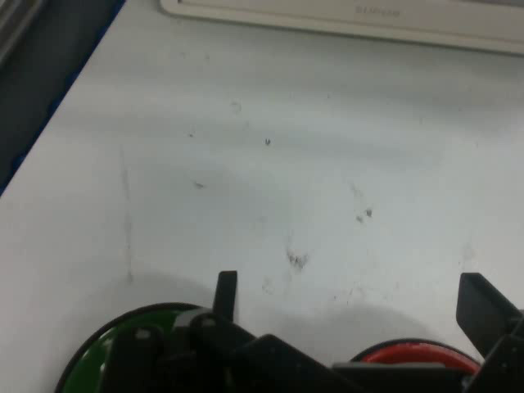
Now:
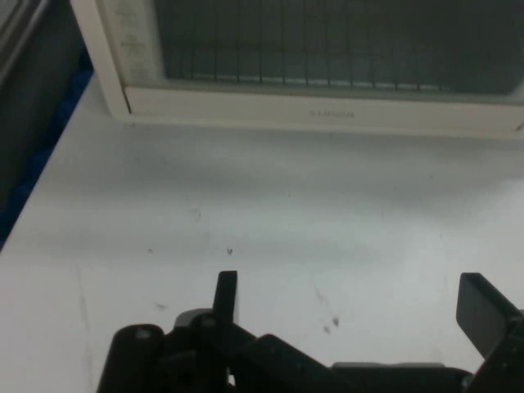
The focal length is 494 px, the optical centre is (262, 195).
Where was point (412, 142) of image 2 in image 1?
[453, 57]
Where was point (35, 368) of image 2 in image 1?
[76, 230]
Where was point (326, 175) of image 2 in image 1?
[366, 81]
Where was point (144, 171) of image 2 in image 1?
[188, 64]
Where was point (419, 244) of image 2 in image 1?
[456, 150]
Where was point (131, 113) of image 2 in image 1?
[180, 2]
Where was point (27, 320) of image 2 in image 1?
[70, 187]
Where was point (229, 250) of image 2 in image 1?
[267, 141]
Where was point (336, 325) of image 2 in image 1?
[369, 216]
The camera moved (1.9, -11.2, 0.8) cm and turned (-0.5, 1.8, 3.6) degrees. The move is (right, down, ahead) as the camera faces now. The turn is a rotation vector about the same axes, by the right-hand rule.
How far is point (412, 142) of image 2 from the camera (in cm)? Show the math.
Same point in image 1: (453, 57)
Lens distortion: small
Corrected for the turn = (453, 57) rotated by (0.5, -1.8, -3.6) degrees = (427, 43)
Shift in y = 43 - 142 = -99 px
Pixels from centre = 43 - 195 = -152 px
Depth = (focal length · move down - pixels from centre · move ahead) / shift = (494 · (-11.2) - (-152) · 0.8) / (-99) = (-5532.8 - (-121.6)) / (-99) = -5411.2 / (-99) = 54.7 cm
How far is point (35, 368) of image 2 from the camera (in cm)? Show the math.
Same point in image 1: (76, 230)
Lens distortion: small
Corrected for the turn = (76, 230) rotated by (0.5, -1.8, -3.6) degrees = (61, 238)
Shift in y = 238 - 368 = -130 px
Pixels from centre = 238 - 195 = 43 px
Depth = (focal length · move down - pixels from centre · move ahead) / shift = (494 · (-11.2) - 43 · 0.8) / (-130) = (-5532.8 - 34.4) / (-130) = -5567.2 / (-130) = 42.8 cm
